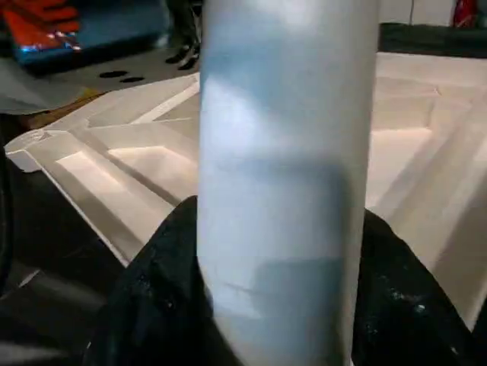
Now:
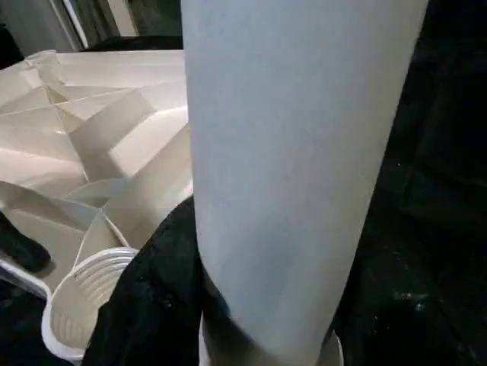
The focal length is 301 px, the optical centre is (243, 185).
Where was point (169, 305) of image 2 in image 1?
on the gripper
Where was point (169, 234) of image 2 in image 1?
on the gripper
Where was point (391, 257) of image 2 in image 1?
on the gripper
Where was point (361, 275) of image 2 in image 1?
on the gripper
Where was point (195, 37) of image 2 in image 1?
moved
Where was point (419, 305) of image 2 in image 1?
on the gripper
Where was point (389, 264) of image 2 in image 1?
on the gripper
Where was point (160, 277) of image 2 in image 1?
on the gripper
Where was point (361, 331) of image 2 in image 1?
on the gripper
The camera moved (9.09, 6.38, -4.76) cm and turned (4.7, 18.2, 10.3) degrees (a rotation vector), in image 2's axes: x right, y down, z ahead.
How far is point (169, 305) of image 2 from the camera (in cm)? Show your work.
Same point in image 1: it moves with the camera, so can't triangulate
Depth by eye ≈ 5.8 cm
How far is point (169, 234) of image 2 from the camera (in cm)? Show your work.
Same point in image 1: it moves with the camera, so can't triangulate
Depth by eye ≈ 7.2 cm
